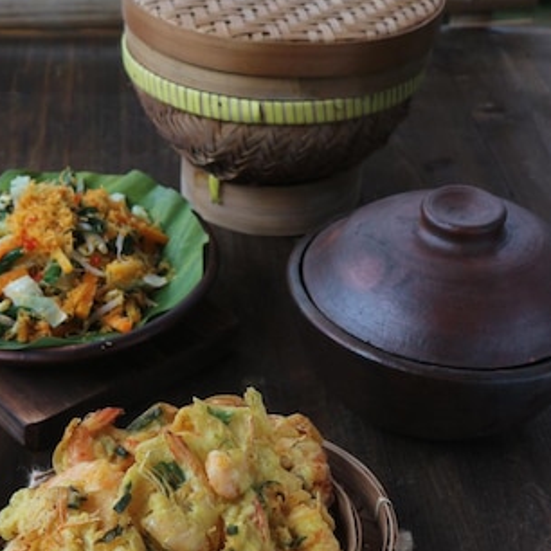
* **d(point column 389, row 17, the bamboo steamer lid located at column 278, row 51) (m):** 0.096
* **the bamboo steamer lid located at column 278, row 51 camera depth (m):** 1.043
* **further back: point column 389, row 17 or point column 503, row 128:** point column 503, row 128
